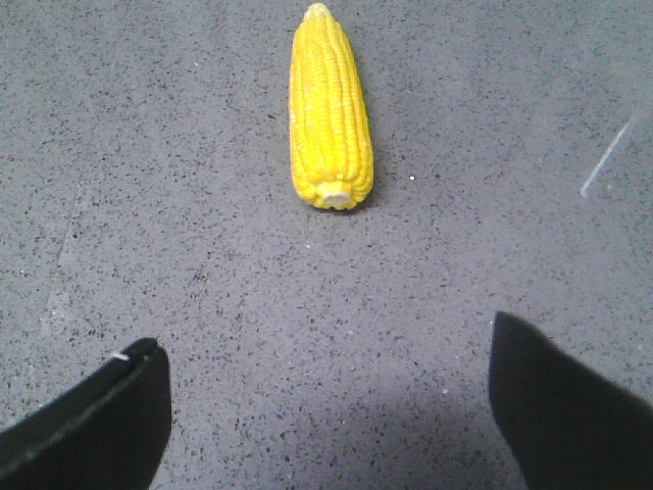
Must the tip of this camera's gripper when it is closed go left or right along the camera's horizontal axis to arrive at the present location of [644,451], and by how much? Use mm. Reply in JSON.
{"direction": "right", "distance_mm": 39}

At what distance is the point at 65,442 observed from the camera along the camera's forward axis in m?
0.07

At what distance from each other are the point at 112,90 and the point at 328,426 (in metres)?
0.28

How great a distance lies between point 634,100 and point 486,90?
11.1 centimetres

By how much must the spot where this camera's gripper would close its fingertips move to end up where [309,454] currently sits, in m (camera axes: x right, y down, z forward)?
(-0.010, 0.078, 0.133)

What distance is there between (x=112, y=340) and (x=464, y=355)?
19.3 cm

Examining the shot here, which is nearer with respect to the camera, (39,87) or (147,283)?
(147,283)

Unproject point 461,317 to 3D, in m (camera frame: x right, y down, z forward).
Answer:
(0.079, 0.049, 0.289)

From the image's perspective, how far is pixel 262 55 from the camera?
1.317 ft

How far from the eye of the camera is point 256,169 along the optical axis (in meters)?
0.34

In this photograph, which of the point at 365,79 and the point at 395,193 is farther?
the point at 365,79

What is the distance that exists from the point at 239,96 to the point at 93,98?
0.348ft

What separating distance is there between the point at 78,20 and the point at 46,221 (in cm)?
19.8

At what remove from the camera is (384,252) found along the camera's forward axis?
310mm

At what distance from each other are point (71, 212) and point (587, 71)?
1.287 ft

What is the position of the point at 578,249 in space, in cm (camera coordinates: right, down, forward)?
(15.8, 1.0, 31.5)

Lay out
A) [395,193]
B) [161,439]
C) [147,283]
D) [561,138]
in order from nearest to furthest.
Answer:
1. [161,439]
2. [147,283]
3. [395,193]
4. [561,138]

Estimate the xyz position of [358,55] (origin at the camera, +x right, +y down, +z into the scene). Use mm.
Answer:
(28, -142, 404)

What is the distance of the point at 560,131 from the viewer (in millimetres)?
366

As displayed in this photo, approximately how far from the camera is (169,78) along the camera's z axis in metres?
0.39

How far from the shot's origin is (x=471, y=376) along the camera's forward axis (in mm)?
272

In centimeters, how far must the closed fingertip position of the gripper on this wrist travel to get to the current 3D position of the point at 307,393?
15.8

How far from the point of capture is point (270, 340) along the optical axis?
0.917ft

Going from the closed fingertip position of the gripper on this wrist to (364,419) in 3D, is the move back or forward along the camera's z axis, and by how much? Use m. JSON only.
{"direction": "forward", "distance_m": 0.143}

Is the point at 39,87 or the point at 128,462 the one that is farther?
the point at 39,87

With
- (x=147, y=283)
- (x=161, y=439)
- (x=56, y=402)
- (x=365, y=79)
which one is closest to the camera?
(x=56, y=402)

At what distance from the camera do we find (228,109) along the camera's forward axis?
0.37 meters
